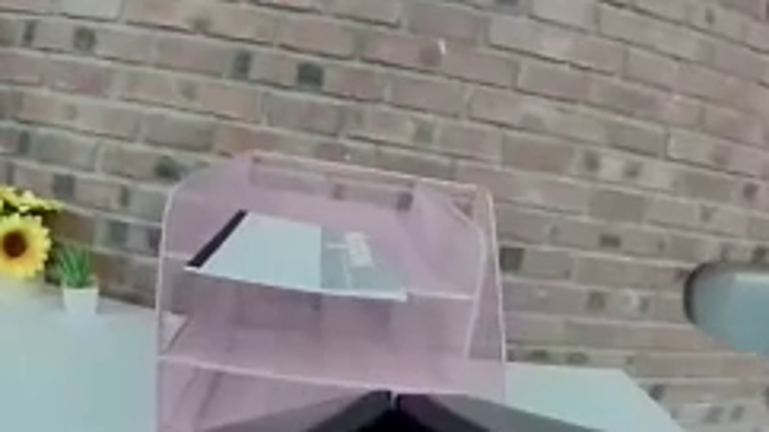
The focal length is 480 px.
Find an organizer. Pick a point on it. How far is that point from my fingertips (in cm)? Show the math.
Where the fingertips would meet: pixel (412, 384), depth ~ 11.0 cm
Organizer: pixel (328, 328), depth ~ 37.7 cm
Forward = object depth - fingertip depth = 37.7 - 11.0 = 26.7 cm
Right of the fingertips ~ -5.0 cm
Down from the fingertips ~ 8.0 cm
Straight-line distance = sqrt(forward**2 + right**2 + down**2) = sqrt(26.7**2 + (-5.0)**2 + 8.0**2) = 28.3 cm
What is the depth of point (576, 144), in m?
0.724
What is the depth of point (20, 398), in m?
0.421
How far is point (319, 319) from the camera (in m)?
0.377
